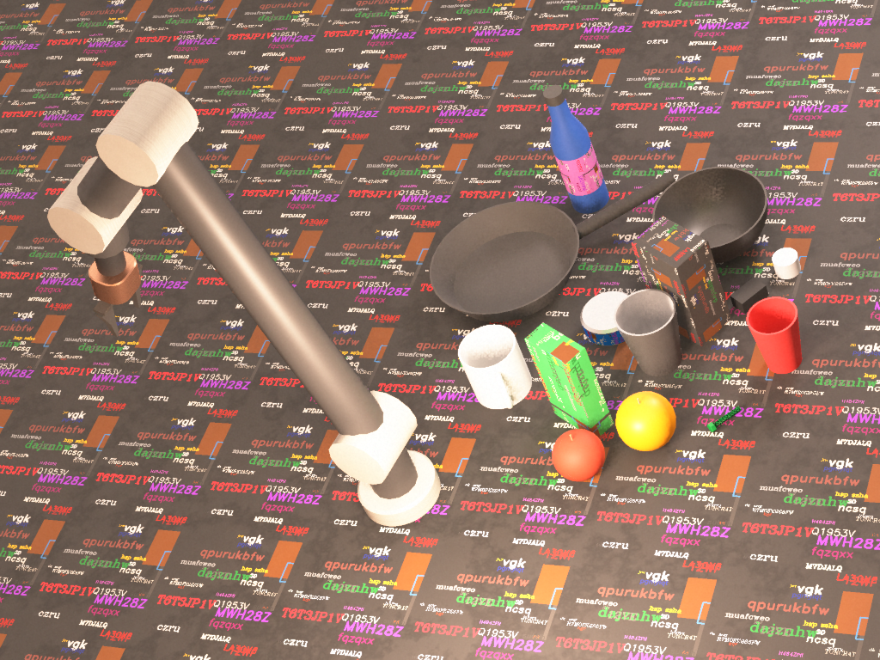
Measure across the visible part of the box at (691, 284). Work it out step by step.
Actual span ~ 18.6 cm
Edges: (649, 227), (722, 326)
Apparent span = sqrt((722 - 649)**2 + (326 - 227)**2) = 123 px
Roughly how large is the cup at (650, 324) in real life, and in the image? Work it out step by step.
Actual span ~ 12.4 cm
Edges: (634, 292), (673, 369)
Apparent span = sqrt((673 - 634)**2 + (369 - 292)**2) = 86 px
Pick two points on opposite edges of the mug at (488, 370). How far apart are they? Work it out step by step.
Actual span ~ 8.4 cm
Edges: (468, 379), (522, 356)
Apparent span = sqrt((522 - 468)**2 + (379 - 356)**2) = 59 px
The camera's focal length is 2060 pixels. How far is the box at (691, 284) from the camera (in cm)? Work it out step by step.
Depth = focal length * actual span / apparent span = 2060 * 18.6 / 123 = 311.5 cm
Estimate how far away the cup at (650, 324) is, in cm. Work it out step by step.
Depth = focal length * actual span / apparent span = 2060 * 12.4 / 86 = 297.0 cm
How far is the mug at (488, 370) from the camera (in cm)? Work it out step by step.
Depth = focal length * actual span / apparent span = 2060 * 8.4 / 59 = 293.3 cm
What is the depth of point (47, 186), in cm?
371.6
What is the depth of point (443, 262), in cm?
321.4
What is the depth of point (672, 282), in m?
2.897
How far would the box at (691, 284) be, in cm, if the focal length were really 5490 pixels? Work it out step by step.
Depth = focal length * actual span / apparent span = 5490 * 18.6 / 123 = 830.2 cm
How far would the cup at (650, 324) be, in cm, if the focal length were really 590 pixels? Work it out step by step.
Depth = focal length * actual span / apparent span = 590 * 12.4 / 86 = 85.1 cm
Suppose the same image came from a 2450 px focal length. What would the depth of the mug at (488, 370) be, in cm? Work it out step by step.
Depth = focal length * actual span / apparent span = 2450 * 8.4 / 59 = 348.8 cm
